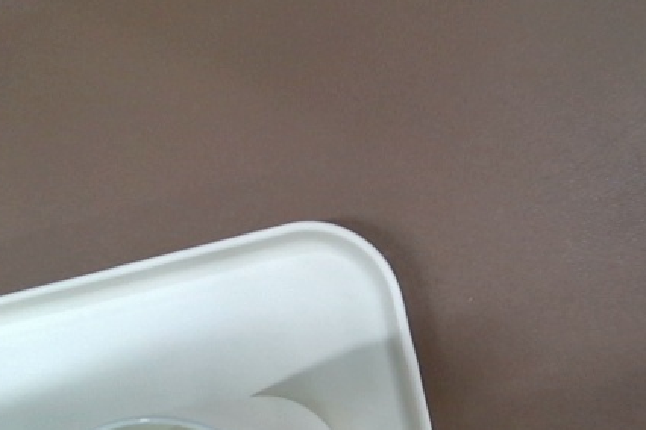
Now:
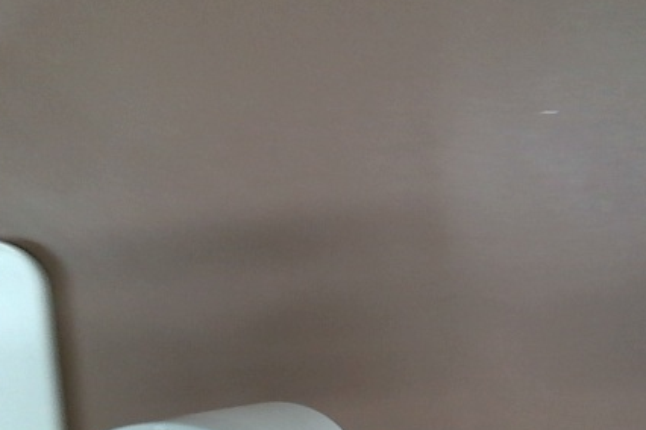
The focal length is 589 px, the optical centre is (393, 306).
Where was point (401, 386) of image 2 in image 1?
out of view
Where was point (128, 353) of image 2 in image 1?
[569, 396]
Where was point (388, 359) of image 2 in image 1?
out of view
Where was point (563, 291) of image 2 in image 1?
out of view
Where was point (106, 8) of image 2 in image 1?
out of view
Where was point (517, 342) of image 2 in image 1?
out of view
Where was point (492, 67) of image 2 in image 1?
out of view
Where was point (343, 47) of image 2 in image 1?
out of view
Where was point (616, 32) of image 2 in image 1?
out of view
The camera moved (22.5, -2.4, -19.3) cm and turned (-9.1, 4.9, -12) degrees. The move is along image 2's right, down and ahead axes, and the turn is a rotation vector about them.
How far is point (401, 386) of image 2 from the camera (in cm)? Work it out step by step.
In image 1: out of view, so can't triangulate
Depth by eye ≈ 40.2 cm
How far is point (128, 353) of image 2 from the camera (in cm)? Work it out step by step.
In image 1: (569, 396)
Lens distortion: small
Corrected for the turn = (569, 396) rotated by (9.1, -4.9, 12) degrees = (501, 330)
Disparity in x = 501 - 128 = 373 px
Pixels from centre = 501 - 393 = 108 px
Depth = (focal length × move right - pixels from centre × move ahead) / disparity = (589 × 22.5 - 108 × (-19.3)) / 373 = (13252.5 - (-2084.4)) / 373 = 15336.9 / 373 = 41.1 cm
